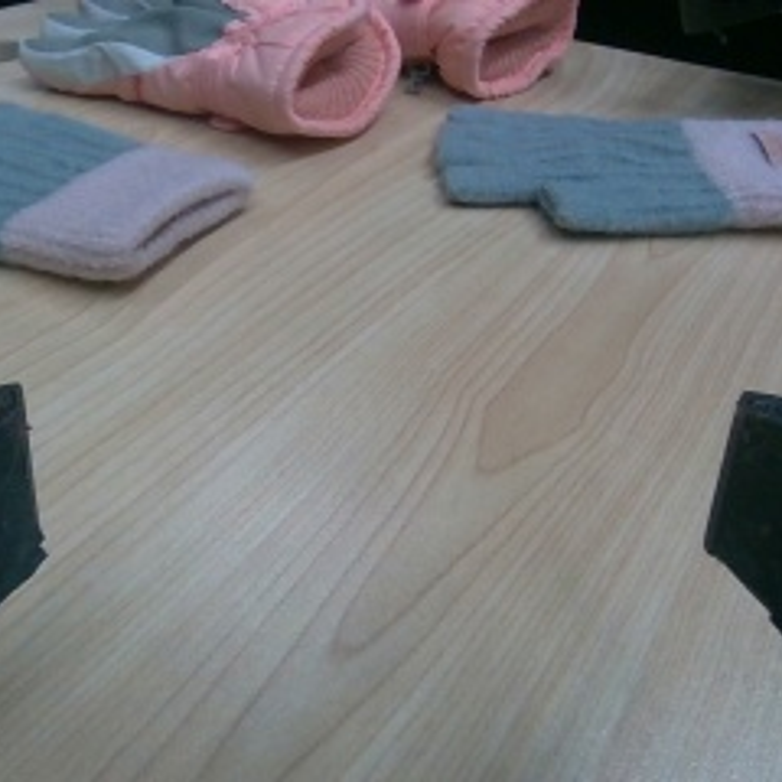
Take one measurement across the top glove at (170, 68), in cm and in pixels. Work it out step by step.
Actual size ≈ 18.9 cm
Opposite edges: (27, 68), (399, 68)
Size in pixels = 399 - 27 = 372 px
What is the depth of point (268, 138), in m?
0.323
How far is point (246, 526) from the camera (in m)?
0.157
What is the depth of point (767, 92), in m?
0.380
